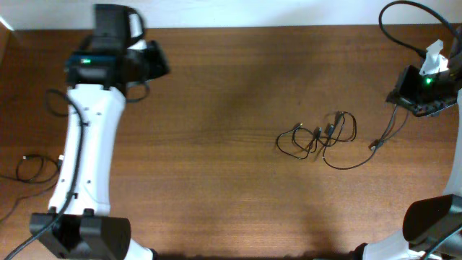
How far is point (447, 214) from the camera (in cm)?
41.2
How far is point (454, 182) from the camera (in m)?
0.45
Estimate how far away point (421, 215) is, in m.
0.47
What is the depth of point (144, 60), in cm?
60.0
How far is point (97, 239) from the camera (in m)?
0.41
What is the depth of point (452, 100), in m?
0.57
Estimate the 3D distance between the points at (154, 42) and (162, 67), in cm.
5.0
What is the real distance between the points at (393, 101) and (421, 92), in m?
0.09
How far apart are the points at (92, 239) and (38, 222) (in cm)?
6.8
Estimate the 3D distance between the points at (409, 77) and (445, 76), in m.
0.07
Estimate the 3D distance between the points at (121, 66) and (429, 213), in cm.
47.9
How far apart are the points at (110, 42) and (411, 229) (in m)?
0.54
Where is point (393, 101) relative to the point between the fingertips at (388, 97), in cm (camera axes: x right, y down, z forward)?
-0.9, 1.1, -3.8
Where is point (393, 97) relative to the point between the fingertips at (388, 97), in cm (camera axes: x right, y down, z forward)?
-3.3, 0.9, -8.8
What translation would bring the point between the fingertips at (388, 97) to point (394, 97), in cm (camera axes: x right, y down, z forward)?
-3.2, 0.9, -9.1
